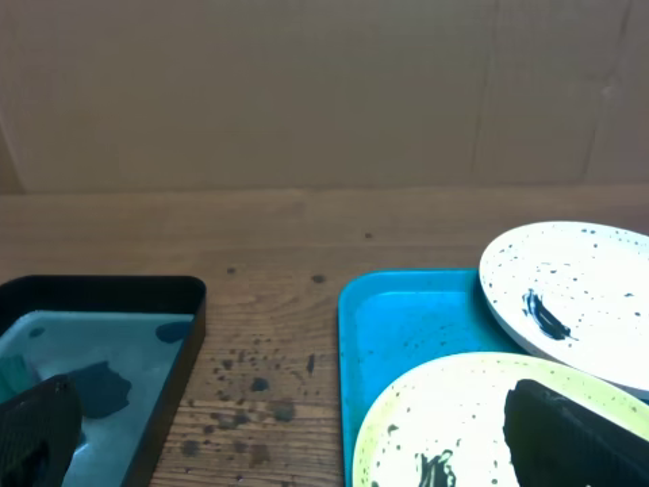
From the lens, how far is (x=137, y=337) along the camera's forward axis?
0.348m

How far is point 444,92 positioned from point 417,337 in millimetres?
345

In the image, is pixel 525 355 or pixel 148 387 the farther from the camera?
pixel 525 355

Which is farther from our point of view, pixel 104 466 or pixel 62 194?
pixel 62 194

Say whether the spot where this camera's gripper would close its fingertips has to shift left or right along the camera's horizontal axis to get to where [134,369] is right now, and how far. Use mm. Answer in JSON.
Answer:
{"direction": "left", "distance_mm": 134}

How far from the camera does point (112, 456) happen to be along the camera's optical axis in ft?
0.840

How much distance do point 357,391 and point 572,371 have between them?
137 millimetres

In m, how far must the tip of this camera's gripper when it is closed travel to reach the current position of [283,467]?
0.192

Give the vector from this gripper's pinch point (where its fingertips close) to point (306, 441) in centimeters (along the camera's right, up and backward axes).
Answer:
(-0.4, -9.0, -17.9)

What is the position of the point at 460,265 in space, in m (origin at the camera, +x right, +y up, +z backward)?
(0.133, -0.022, -0.443)

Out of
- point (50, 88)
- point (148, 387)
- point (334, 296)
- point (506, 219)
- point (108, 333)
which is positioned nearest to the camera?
point (148, 387)

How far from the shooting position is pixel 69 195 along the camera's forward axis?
0.637 m

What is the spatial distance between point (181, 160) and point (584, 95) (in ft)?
1.736

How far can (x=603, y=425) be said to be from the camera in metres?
0.075

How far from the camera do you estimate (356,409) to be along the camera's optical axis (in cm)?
28.8

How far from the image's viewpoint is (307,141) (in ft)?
1.957

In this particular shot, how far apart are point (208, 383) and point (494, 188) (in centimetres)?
45.7

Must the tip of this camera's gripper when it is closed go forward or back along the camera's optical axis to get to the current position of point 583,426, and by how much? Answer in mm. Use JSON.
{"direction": "back", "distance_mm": 20}

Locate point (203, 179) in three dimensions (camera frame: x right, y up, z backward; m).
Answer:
(-0.177, 0.094, -0.629)

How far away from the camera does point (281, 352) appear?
34.2 centimetres

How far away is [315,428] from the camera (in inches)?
11.10

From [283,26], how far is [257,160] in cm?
17.4

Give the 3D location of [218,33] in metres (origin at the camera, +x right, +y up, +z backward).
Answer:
(-0.132, 0.260, -0.534)

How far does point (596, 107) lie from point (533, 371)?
16.52 inches

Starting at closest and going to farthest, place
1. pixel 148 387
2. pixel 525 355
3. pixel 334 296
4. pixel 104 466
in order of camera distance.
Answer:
pixel 104 466, pixel 148 387, pixel 525 355, pixel 334 296

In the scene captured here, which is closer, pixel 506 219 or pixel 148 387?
pixel 148 387

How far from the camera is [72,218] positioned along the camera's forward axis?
564 millimetres
